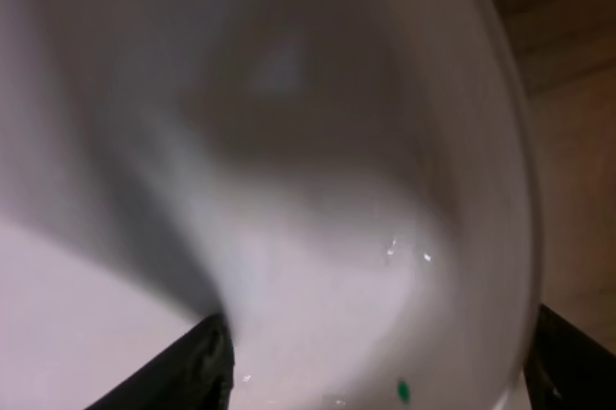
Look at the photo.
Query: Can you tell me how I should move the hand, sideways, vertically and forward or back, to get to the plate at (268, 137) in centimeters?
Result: In the end effector's own frame, reaching the plate at (268, 137) takes a move of 2.0 cm to the left, 3.9 cm up and 1.9 cm forward.
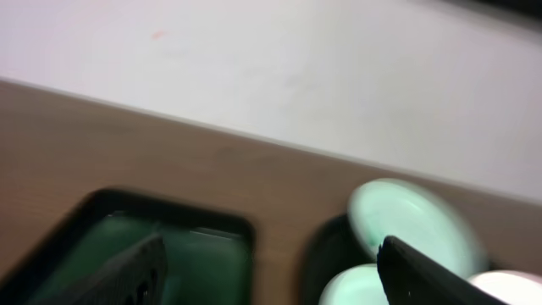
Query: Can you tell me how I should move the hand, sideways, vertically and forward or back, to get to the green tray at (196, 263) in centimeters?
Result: In the end effector's own frame, reaching the green tray at (196, 263) takes a move of 8.2 cm to the left, 16.3 cm down and 14.1 cm forward.
